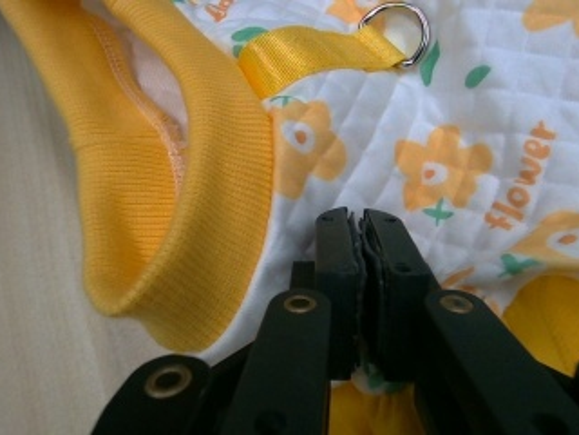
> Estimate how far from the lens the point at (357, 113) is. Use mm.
92 millimetres.
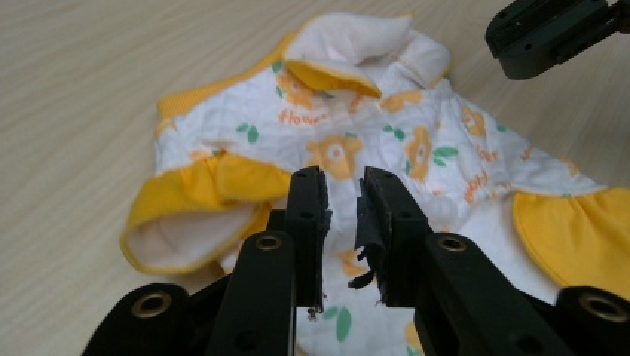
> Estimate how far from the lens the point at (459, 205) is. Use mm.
179 millimetres.
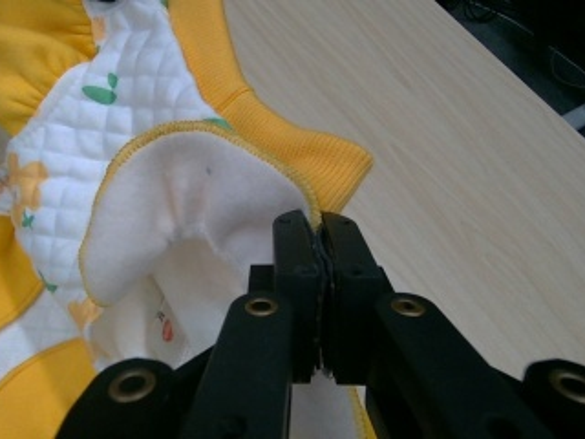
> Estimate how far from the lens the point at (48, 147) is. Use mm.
143 millimetres.
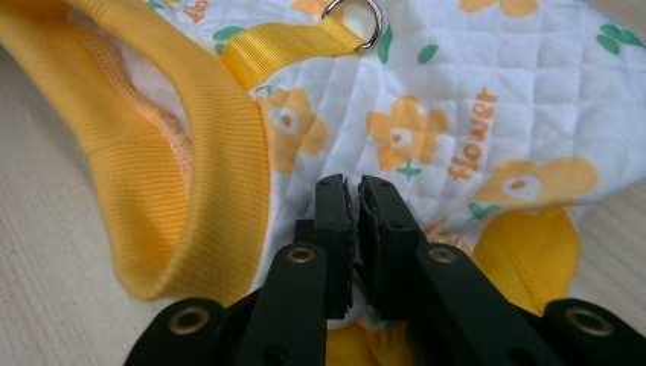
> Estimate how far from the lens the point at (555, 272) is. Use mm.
86 millimetres.
